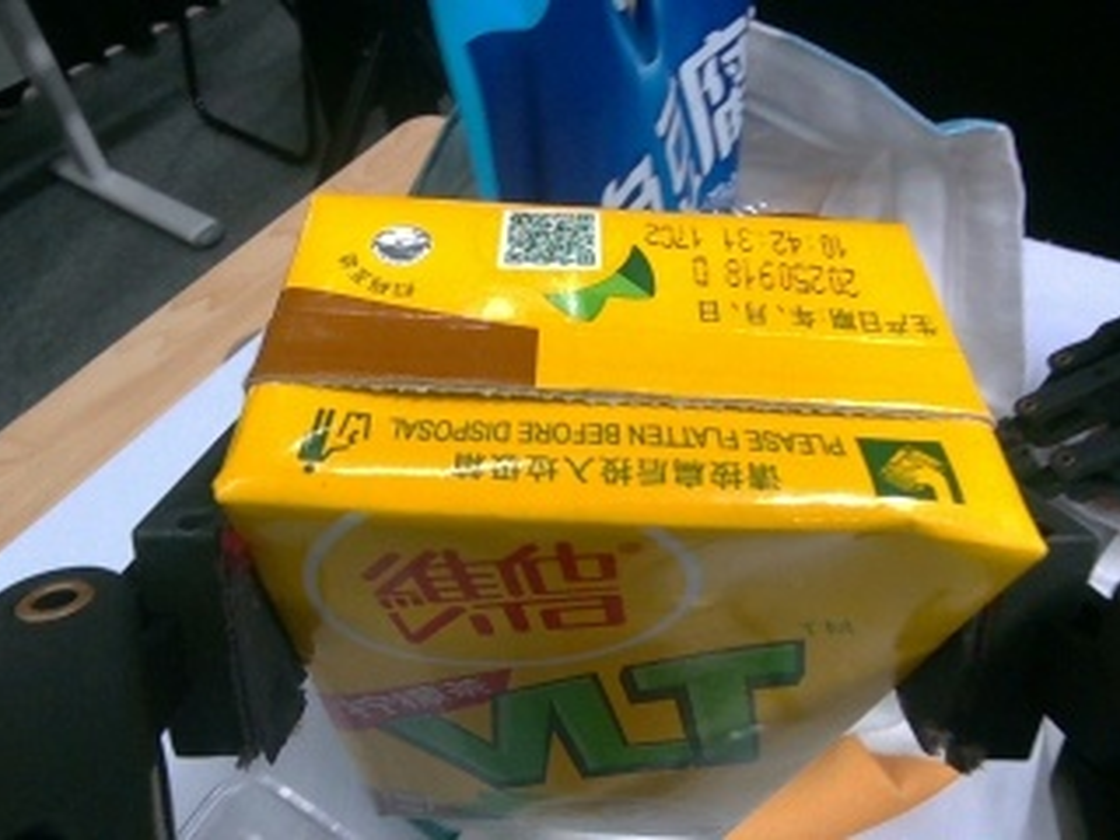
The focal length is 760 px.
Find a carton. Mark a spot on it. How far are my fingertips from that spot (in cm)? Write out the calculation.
Where the fingertips would meet: at (572, 434), depth ≈ 11.2 cm
Carton: at (603, 526), depth ≈ 6.4 cm
Forward = object depth − fingertip depth = 6.4 − 11.2 = -4.8 cm
Right of the fingertips ≈ -0.1 cm
Down from the fingertips ≈ 0.7 cm
Distance = √(forward² + right² + down²) = √((-4.8)² + (-0.1)² + 0.7²) = 4.9 cm
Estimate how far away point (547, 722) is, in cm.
9.4
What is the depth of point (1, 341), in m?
1.337
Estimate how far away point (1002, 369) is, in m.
0.297
